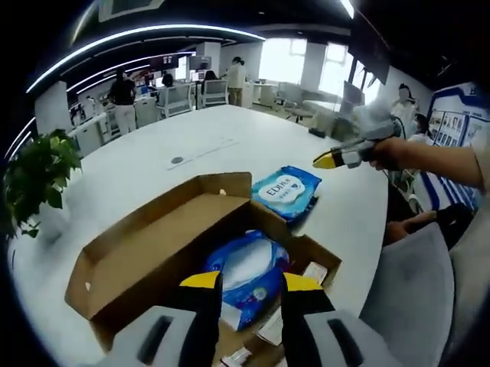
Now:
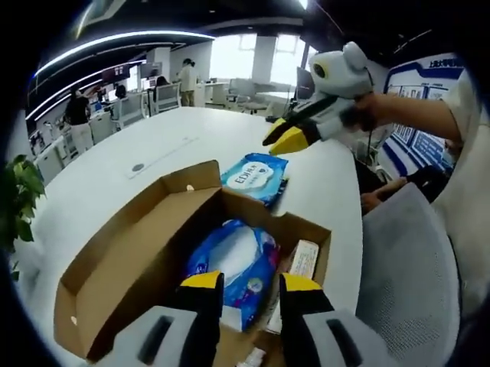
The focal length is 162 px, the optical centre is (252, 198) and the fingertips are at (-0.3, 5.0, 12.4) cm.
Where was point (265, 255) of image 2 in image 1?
[276, 268]
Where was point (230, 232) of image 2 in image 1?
[249, 242]
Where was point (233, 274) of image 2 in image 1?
[242, 279]
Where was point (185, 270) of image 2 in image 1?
[202, 267]
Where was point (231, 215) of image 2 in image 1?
[255, 225]
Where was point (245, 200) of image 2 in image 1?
[269, 216]
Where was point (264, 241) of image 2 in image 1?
[279, 256]
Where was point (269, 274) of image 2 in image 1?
[275, 286]
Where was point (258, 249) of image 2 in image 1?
[271, 262]
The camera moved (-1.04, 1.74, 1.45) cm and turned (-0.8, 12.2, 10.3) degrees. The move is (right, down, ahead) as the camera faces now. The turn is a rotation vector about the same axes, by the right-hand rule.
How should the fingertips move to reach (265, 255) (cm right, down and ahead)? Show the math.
Same point in image 1: (276, 268)
Lens distortion: too large to triangulate
Estimated depth: about 17.6 cm
Right of the camera: about 1.4 cm
Down from the camera: about 6.4 cm
From the fingertips = (right, down, depth) - fingertips = (1.4, 6.4, 17.6) - (-0.3, 5.0, 12.4) = (1.7, 1.4, 5.2) cm
Would closing now pinch that exact spot? no
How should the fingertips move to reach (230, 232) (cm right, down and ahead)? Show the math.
Same point in image 1: (249, 242)
Lens distortion: small
Without the rotation = (249, 242) rotated by (0.8, -12.2, -10.3) degrees = (222, 243)
Parallax in y = 243 - 232 = 11 px
Pixels from centre = 243 - 198 = 45 px
Depth = (focal length * move down - pixels from centre * move ahead) / parallax = (162 * 1.74 - 45 * 1.45) / 11 = (281.88 - 65.25) / 11 = 216.63 / 11 = 19.7 cm
Right of the camera = (x - centre x) * depth / focal length = (230 - 252) * 19.7 / 162 = -2.7 cm
Down from the camera = (y - centre y) * depth / focal length = (232 - 198) * 19.7 / 162 = 4.1 cm
From the fingertips = (right, down, depth) - fingertips = (-2.7, 4.1, 19.7) - (-0.3, 5.0, 12.4) = (-2.4, -0.9, 7.3) cm
Would closing now pinch that exact spot? no
